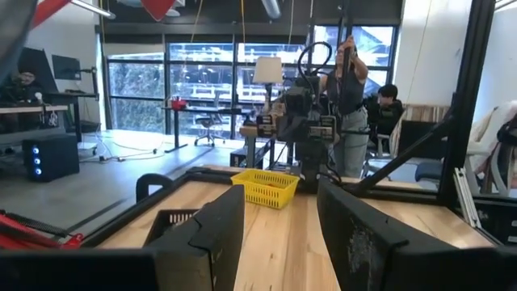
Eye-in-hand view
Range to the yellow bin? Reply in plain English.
The yellow bin is at a depth of 630 mm.
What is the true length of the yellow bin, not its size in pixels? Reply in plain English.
The length of the yellow bin is about 171 mm.
